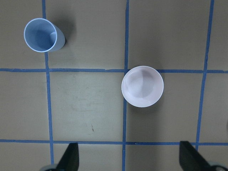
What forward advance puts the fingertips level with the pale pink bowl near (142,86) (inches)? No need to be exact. Around 14 inches to go.
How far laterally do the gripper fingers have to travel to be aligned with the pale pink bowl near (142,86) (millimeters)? Looks like 69 millimeters right.
